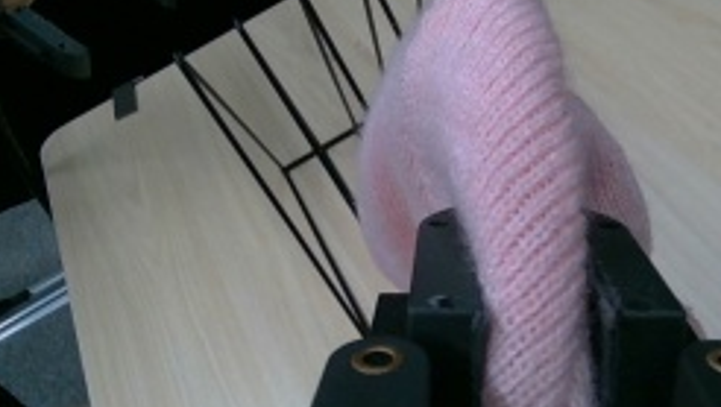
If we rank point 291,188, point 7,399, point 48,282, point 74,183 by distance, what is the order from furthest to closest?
point 48,282 → point 7,399 → point 74,183 → point 291,188

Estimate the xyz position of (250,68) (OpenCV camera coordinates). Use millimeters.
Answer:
(-93, -118, 578)

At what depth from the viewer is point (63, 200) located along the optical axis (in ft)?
1.827

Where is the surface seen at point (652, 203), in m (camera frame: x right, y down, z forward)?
(0.180, 0.000, 0.372)

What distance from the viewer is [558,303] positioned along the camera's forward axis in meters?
0.078

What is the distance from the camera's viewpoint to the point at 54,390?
4.264 ft

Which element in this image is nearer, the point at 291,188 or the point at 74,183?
the point at 291,188

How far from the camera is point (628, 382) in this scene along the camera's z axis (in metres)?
0.075

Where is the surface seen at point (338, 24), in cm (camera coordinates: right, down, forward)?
(-1.7, -15.9, 57.6)

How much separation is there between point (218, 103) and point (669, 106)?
0.362 metres

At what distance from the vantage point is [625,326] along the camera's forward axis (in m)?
0.073

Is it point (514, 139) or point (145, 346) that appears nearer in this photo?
point (514, 139)

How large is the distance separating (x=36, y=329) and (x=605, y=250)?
4.960ft

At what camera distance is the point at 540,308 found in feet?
0.255

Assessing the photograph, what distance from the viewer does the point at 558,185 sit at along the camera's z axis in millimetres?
80

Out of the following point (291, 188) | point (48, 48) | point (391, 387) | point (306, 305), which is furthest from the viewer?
point (291, 188)

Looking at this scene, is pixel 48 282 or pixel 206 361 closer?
pixel 206 361

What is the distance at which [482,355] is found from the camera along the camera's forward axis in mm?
79

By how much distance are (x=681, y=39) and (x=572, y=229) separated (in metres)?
0.432

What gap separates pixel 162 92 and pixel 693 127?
1.468 ft

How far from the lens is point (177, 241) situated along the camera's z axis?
0.486 m

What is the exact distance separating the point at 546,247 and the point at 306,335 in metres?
0.335

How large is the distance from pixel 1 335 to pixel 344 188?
123.1 cm
